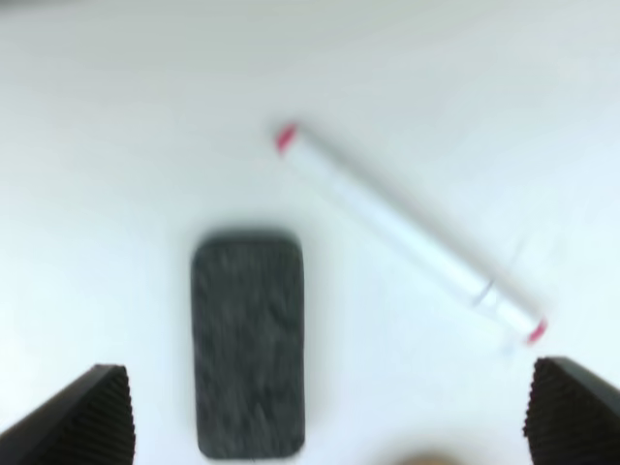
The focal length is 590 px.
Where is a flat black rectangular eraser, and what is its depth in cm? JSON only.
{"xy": [249, 345], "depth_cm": 26.8}
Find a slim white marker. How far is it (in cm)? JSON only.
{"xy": [407, 233], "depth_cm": 27.5}
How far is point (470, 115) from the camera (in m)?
0.27
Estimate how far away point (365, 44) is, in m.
0.26
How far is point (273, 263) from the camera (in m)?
0.26
